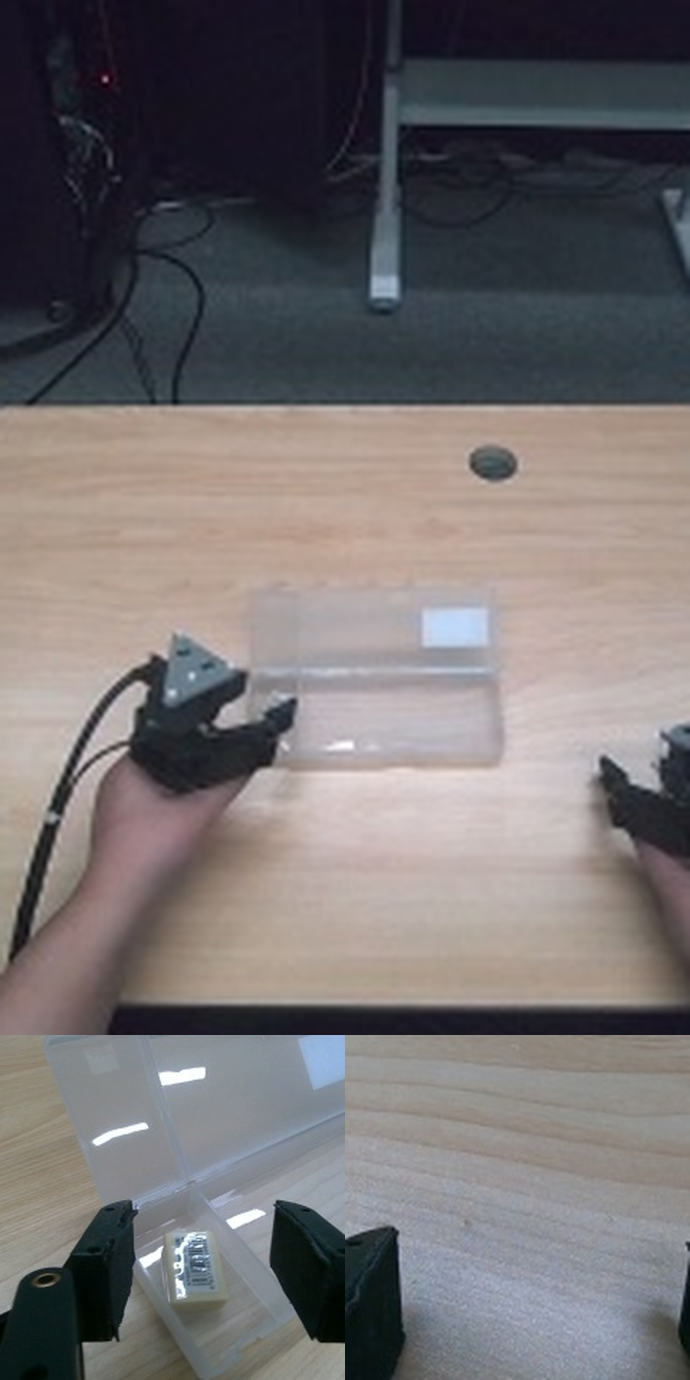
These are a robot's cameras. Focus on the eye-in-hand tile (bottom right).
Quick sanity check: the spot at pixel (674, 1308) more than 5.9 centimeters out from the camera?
Yes.
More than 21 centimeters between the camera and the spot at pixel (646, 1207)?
No.
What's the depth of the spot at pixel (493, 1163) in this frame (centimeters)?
13.1 centimeters.
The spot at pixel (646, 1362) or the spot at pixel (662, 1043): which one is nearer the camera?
The spot at pixel (646, 1362).
